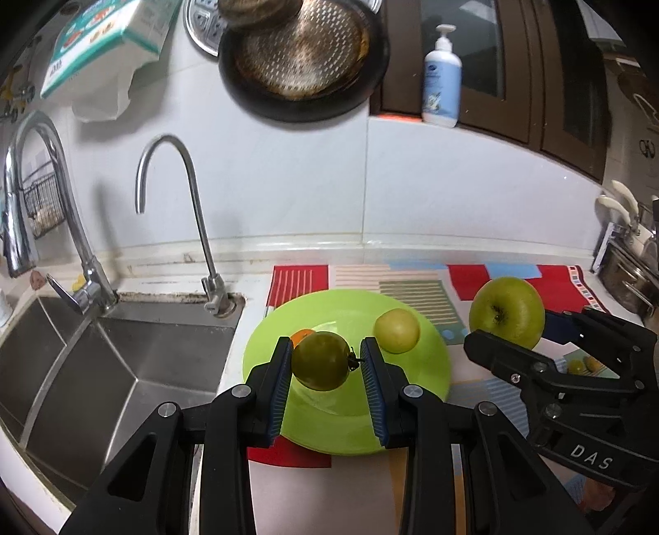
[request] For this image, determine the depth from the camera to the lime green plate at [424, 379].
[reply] 23 cm
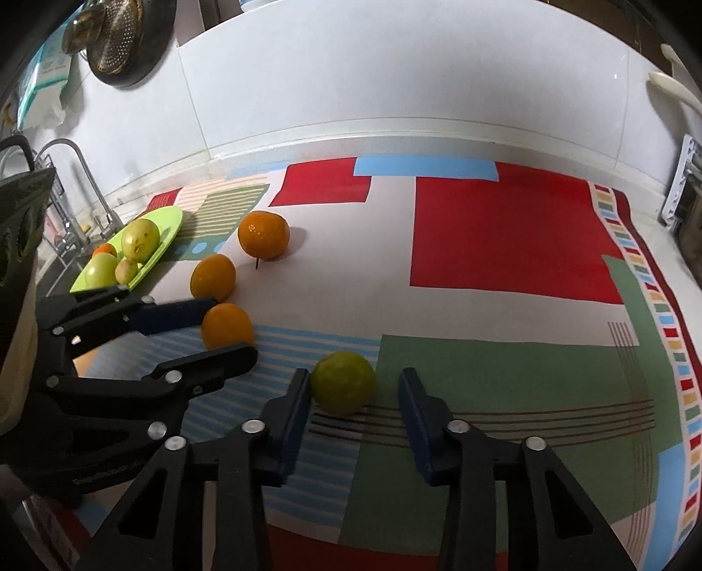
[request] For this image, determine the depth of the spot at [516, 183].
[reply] 22 cm
